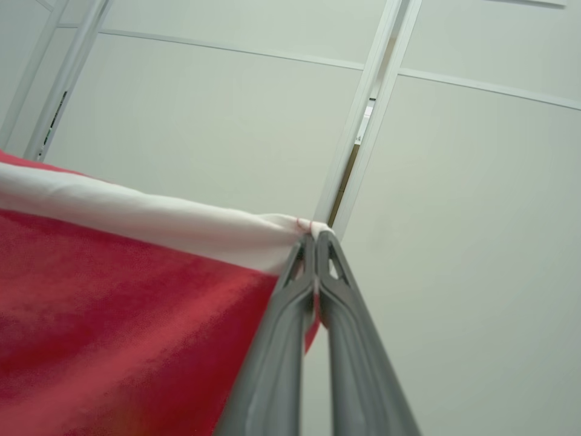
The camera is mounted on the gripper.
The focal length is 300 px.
The distance between the camera and the spot at pixel (400,229) comes out to 0.645m.
The straight-line distance between the spot at pixel (555,169) and the spot at pixel (543,298) is 0.265m.
The direct distance between the spot at pixel (400,229) and the spot at pixel (108,77) works out to 0.943m.
The range from the camera to the spot at pixel (555,169) is 0.578m.
Comparing the spot at pixel (189,85) and the spot at pixel (515,53), the smaller distance from the camera belongs to the spot at pixel (515,53).
The spot at pixel (308,123) sits 0.714m from the camera.
In the real scene, the spot at pixel (515,53) and the spot at pixel (189,85) are separated by 0.797m, point to point.
